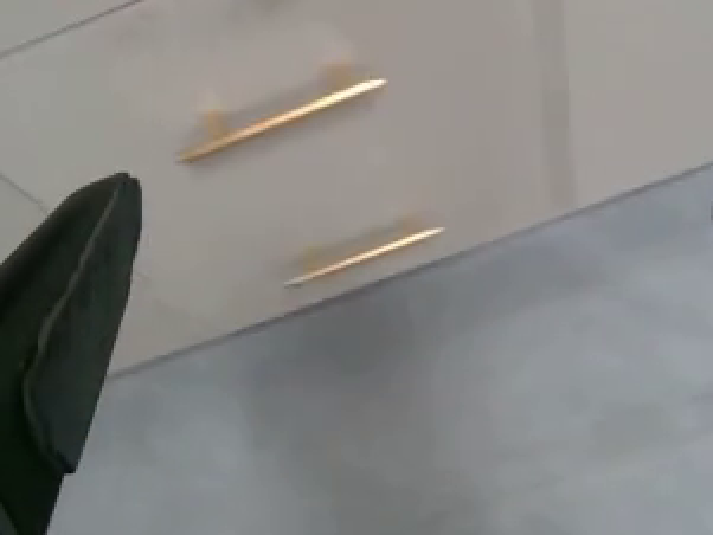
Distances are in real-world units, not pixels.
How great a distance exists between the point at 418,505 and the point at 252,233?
37.6 centimetres

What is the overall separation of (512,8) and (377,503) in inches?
22.35

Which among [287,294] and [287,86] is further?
[287,294]

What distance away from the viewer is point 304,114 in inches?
22.08

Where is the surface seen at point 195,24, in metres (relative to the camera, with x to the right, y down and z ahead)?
(-0.102, -0.155, 0.480)

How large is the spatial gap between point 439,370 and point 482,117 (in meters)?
0.375

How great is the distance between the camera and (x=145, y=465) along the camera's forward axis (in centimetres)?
98.9

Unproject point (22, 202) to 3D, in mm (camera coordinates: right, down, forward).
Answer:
(-249, -49, 575)

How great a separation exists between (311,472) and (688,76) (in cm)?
59.1

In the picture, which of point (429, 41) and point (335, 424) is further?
point (335, 424)

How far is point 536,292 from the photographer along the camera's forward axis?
929mm

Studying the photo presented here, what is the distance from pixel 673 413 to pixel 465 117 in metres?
0.422

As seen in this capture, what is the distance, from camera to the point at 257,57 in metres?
0.517

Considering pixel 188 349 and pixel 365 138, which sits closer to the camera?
pixel 365 138

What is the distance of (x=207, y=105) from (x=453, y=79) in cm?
19.1

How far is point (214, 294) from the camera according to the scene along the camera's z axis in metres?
0.768

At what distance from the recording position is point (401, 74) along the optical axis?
0.571 meters

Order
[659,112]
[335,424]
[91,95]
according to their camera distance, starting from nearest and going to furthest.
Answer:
1. [91,95]
2. [659,112]
3. [335,424]

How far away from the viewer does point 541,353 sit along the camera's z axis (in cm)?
89.4

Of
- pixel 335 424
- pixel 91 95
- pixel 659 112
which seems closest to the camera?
pixel 91 95

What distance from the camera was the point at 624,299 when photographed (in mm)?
891

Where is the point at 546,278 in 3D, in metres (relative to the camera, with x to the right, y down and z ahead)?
(0.230, 0.012, 0.932)

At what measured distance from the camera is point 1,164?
0.536 m
